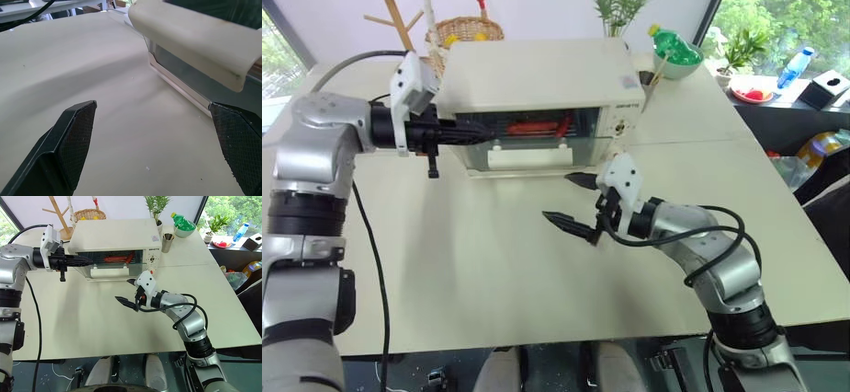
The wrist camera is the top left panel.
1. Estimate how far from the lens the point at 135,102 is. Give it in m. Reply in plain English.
Roughly 0.267m.
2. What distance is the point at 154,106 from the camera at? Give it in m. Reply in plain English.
0.257m, roughly.
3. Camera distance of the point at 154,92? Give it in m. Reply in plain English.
Somewhere near 0.284m.
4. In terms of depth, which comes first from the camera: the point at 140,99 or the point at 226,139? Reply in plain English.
The point at 226,139 is the nearer one.
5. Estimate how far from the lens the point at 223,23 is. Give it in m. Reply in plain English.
I'd estimate 0.118m.
